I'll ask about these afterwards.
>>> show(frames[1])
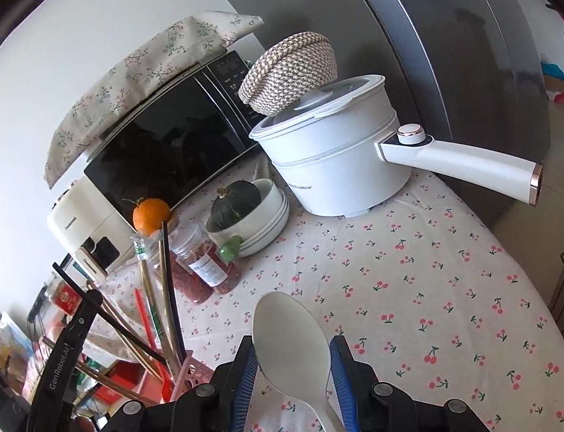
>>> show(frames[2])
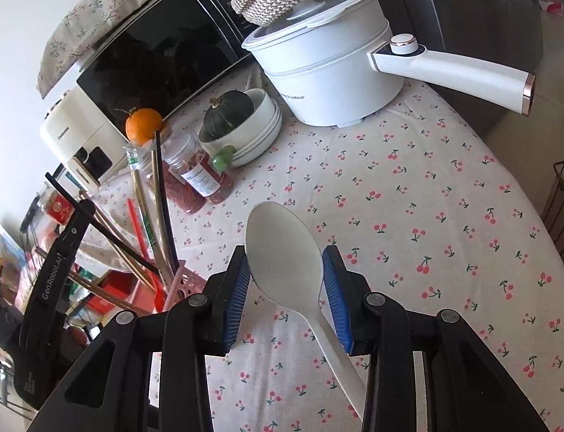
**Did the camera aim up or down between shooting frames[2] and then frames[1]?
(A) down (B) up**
(B)

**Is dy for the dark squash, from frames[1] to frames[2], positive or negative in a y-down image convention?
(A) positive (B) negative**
(B)

